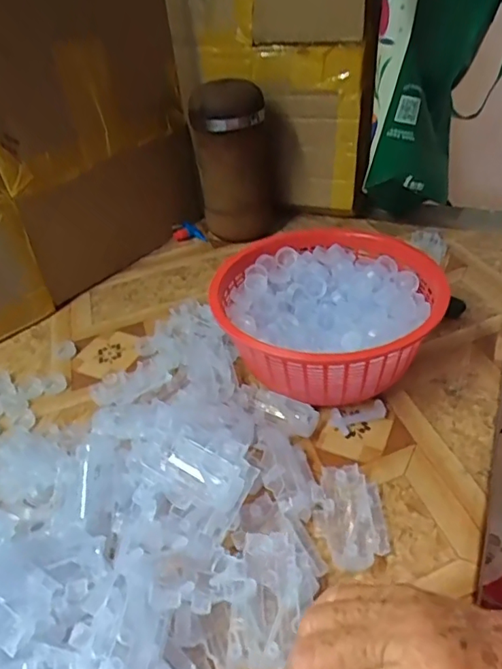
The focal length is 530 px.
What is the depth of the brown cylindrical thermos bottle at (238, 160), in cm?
66.8
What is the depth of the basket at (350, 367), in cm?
45.7
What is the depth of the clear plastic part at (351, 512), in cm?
34.6
